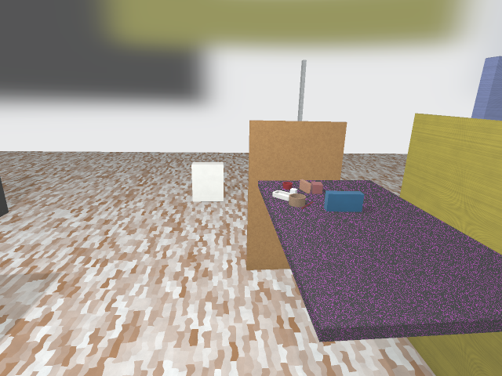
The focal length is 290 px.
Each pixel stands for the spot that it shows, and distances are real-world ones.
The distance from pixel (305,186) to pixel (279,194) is 0.133 m.
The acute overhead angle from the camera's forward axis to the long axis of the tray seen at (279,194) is 50°.
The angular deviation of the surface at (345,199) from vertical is 0°.
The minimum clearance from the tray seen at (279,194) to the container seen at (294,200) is 0.009 m.
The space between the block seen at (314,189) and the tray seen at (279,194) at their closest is 0.095 m.
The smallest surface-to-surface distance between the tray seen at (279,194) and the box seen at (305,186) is 0.079 m.
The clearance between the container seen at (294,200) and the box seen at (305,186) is 0.104 m.
